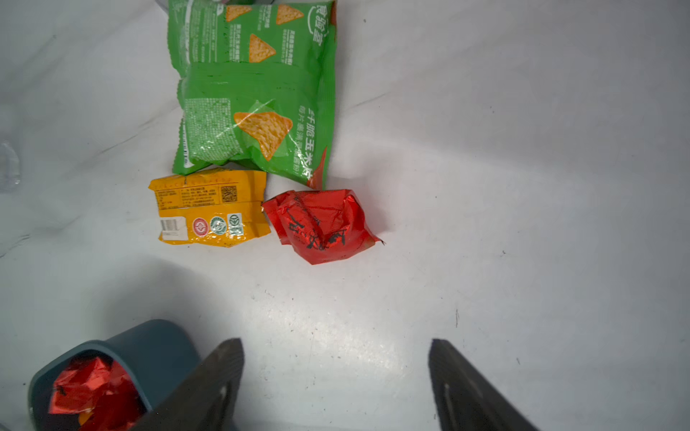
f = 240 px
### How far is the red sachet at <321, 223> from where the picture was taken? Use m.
~0.178 m

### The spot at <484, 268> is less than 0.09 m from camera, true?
nope

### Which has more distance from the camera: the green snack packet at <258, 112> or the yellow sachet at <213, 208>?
the yellow sachet

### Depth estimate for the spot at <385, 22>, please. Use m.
~0.183 m

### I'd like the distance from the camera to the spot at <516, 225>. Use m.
~0.172 m

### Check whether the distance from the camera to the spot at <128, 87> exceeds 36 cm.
nope

